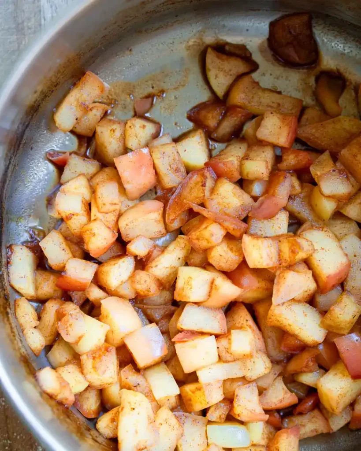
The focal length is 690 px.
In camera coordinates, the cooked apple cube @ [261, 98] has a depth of 31 cm.
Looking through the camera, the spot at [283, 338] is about 29 cm away.
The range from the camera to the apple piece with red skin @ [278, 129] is 30 cm.
